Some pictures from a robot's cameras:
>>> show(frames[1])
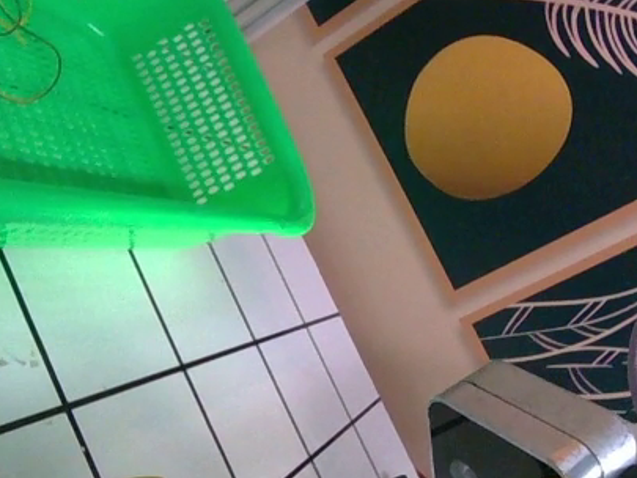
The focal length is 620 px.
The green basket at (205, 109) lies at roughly 492mm from the camera.
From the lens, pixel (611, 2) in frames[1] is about 637mm away.
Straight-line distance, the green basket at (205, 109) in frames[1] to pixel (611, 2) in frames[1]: 436mm.
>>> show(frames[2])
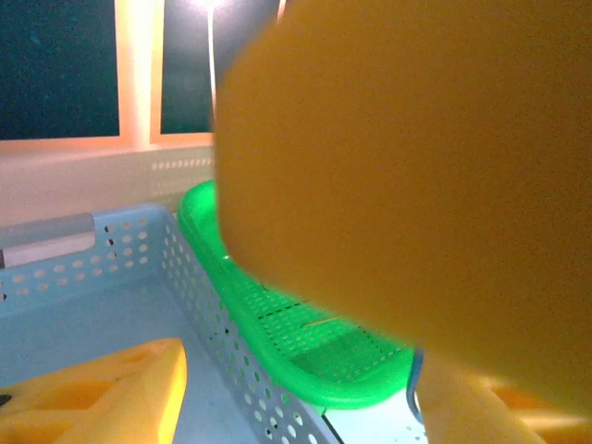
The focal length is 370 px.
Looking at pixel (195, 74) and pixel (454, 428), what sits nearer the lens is pixel (454, 428).
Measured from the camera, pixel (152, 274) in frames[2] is 384mm away.
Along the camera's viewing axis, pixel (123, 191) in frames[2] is 425mm out.
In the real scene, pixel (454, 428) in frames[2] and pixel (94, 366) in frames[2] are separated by 74mm, point to point.
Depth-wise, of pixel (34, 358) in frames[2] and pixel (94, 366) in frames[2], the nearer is pixel (94, 366) in frames[2].
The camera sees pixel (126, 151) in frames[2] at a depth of 399mm.
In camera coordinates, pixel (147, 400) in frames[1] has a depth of 356mm.
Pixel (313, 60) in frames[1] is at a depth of 761mm.
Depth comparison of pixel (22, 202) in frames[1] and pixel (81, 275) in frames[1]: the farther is pixel (81, 275) in frames[1].
